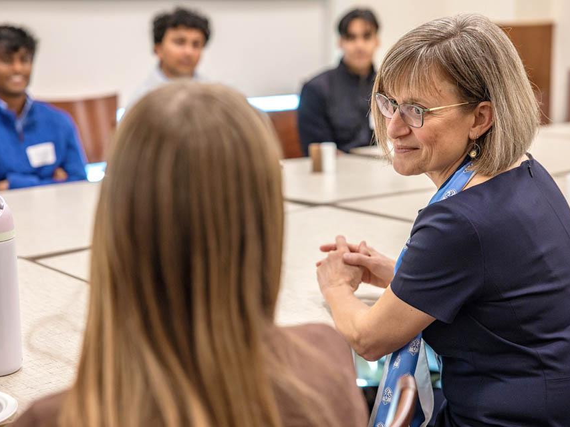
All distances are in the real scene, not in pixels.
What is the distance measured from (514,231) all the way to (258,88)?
431 cm

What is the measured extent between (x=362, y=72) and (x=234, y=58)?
138 cm

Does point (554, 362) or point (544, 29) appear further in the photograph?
point (544, 29)

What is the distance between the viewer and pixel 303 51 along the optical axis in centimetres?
557

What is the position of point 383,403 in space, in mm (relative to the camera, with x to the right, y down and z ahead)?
(179, 348, 1404)

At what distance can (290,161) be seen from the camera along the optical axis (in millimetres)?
3502

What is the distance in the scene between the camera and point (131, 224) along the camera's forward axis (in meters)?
0.70

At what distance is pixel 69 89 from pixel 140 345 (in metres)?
4.19

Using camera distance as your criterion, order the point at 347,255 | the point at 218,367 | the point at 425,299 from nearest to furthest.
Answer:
the point at 218,367, the point at 425,299, the point at 347,255

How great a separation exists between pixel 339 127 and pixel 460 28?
275 centimetres

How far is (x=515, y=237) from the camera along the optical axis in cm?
123

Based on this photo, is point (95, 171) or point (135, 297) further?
point (95, 171)

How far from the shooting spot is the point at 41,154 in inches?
132

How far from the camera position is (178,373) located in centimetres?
71

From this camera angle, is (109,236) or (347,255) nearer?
(109,236)

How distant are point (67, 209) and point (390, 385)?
1.50m

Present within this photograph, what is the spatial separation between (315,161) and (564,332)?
1957 millimetres

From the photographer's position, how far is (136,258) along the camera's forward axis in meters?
0.71

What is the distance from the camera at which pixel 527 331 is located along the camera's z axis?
1.26m

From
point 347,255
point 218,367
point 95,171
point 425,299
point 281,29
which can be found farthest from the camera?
point 281,29

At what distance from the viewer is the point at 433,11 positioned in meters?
6.04

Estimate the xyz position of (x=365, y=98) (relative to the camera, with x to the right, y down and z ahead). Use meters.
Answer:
(0.42, -0.60, 4.02)

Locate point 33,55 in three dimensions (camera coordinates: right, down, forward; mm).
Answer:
(-1107, -695, 3382)
